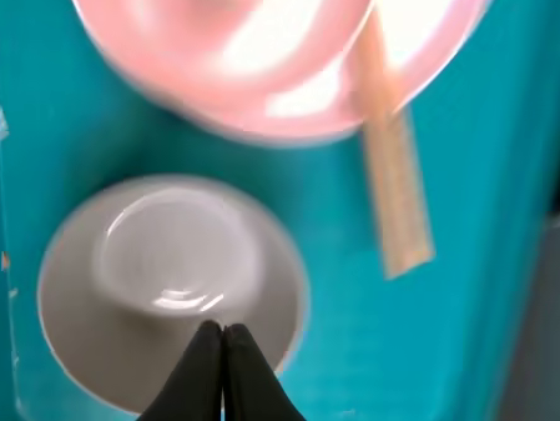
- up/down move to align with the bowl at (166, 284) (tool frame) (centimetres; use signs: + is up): -7
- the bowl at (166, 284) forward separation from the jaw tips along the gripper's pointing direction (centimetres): 11
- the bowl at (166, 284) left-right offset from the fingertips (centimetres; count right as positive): -3
